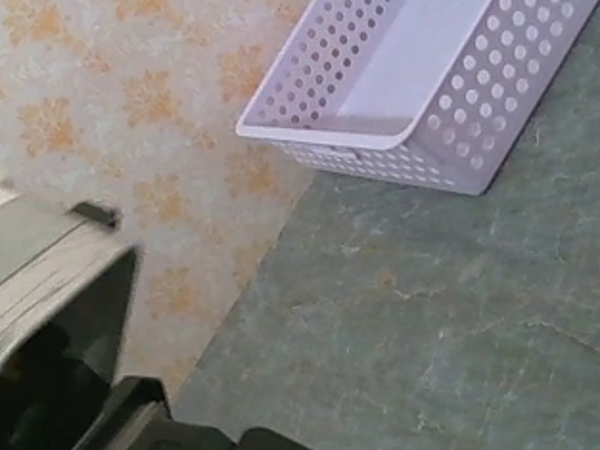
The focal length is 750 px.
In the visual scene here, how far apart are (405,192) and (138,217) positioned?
0.25 m

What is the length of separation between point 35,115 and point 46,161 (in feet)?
0.13

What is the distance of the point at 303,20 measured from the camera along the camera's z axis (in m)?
0.69

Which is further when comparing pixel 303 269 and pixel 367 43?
pixel 367 43

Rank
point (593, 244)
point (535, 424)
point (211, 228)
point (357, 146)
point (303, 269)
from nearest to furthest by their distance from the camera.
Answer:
point (535, 424) → point (593, 244) → point (357, 146) → point (303, 269) → point (211, 228)

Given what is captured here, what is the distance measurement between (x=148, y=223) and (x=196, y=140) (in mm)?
89

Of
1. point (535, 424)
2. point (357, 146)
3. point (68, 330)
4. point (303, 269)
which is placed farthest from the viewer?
point (303, 269)

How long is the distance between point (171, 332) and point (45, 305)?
2.070 feet

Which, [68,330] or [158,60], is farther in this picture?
[158,60]

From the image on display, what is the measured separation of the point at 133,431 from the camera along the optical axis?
170 mm

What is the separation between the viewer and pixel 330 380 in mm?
530

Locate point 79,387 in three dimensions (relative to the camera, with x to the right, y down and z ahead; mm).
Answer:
(-42, 31, 138)

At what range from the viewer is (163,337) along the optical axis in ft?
2.36

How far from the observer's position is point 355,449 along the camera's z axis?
0.48 meters

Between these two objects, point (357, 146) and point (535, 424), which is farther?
point (357, 146)

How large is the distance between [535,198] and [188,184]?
0.33 metres

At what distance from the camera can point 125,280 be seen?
12.9 cm

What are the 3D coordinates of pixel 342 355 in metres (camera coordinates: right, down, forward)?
(0.029, 0.093, 0.536)

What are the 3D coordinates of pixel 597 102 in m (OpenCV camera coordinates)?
(0.179, -0.074, 0.487)

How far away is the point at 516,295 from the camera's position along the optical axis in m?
0.45

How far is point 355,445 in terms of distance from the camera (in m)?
0.48

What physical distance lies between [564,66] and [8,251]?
1.585ft

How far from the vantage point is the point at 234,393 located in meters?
0.61
